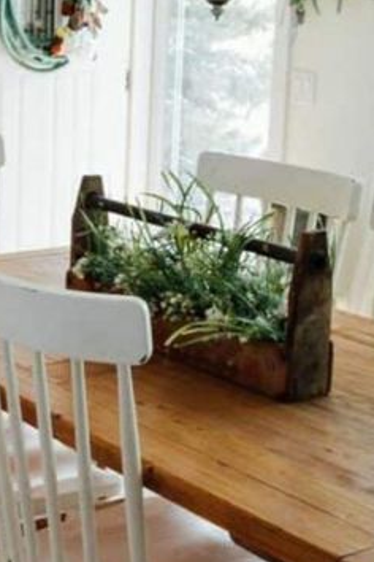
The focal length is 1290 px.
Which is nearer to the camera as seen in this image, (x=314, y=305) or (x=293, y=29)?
(x=314, y=305)

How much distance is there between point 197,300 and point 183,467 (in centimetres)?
51

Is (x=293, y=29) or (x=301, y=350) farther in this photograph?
(x=293, y=29)

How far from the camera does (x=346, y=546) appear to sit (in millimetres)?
1742

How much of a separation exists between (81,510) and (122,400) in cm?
21

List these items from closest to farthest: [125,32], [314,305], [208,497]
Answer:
[208,497] < [314,305] < [125,32]

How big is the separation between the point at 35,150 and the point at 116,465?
10.9 feet

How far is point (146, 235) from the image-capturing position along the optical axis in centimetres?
257

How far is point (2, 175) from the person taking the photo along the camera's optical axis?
515 cm

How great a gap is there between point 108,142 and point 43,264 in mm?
2385

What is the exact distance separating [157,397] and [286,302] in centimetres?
29

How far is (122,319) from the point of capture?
1.83 m

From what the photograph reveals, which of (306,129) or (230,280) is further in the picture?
(306,129)

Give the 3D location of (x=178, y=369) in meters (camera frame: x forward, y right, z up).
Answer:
(2.46, -0.02, -0.17)

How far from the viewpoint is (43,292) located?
6.18 feet

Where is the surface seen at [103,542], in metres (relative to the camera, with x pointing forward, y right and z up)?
(2.35, -0.15, -0.47)

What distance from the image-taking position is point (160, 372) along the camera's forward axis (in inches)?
96.0

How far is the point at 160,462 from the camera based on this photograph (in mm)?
1992

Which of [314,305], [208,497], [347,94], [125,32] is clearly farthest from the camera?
[125,32]

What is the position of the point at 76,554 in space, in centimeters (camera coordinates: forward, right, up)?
(227, -19, -47)

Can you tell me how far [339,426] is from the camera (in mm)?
2192

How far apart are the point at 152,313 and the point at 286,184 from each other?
91 cm

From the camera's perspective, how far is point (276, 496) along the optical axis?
74.4 inches
